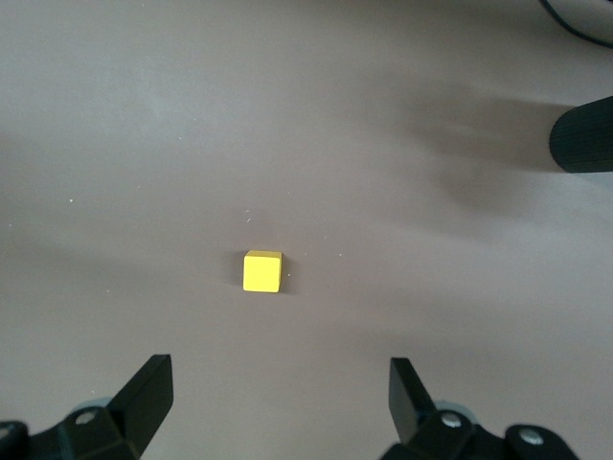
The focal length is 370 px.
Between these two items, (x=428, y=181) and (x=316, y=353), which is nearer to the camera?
(x=428, y=181)

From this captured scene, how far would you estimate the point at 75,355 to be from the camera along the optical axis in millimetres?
585

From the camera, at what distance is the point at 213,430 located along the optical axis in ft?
1.970

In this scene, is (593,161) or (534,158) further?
(534,158)

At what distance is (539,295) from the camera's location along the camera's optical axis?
1.863 ft

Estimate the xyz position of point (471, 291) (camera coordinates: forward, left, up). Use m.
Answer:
(0.568, -0.250, -0.093)

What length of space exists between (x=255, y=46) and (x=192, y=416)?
0.579 meters

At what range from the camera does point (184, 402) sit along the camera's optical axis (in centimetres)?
59.4

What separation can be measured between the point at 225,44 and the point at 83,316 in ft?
1.529

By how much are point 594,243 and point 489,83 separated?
0.290 m

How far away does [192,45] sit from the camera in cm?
52.4

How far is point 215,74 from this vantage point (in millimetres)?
529

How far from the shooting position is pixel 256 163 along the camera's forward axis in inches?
21.44

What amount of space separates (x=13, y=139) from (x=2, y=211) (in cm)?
11.0

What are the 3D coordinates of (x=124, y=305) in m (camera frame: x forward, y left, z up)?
(0.574, 0.288, -0.115)

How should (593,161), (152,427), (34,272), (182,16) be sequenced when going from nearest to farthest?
(152,427) → (593,161) → (182,16) → (34,272)

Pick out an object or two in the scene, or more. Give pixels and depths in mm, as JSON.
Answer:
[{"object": "block", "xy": [261, 272], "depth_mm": 514}]

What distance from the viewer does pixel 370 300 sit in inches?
22.46
